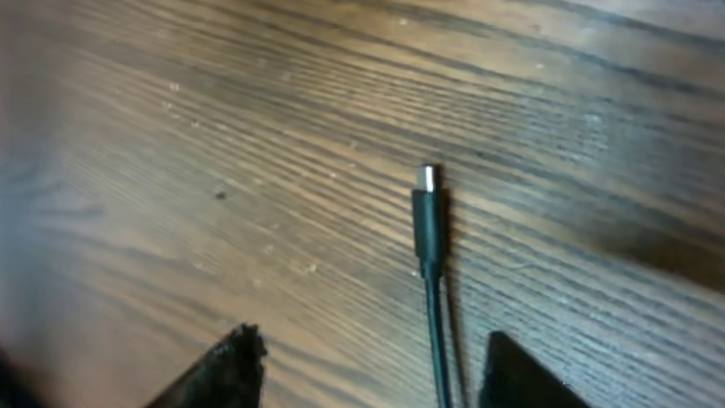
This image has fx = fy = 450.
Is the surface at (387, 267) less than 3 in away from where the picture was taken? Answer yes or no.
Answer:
No
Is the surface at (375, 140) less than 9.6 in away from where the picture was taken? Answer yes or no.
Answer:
Yes
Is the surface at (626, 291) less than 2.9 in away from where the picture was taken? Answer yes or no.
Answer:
No
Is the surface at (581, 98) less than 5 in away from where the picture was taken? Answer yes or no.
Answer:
Yes
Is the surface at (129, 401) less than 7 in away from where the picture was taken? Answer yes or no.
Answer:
No
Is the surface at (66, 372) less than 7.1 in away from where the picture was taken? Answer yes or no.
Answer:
No
